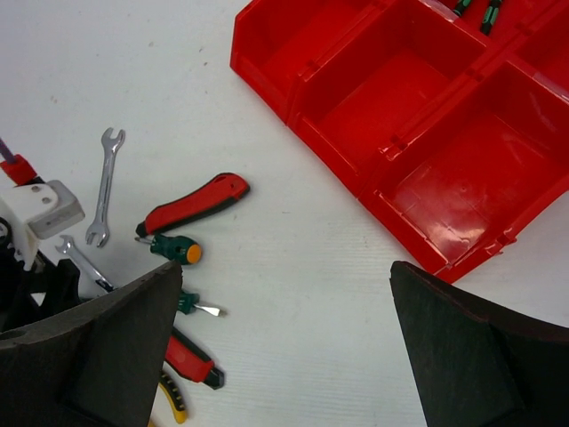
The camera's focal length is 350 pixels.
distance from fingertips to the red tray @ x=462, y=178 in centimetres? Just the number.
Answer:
28.3
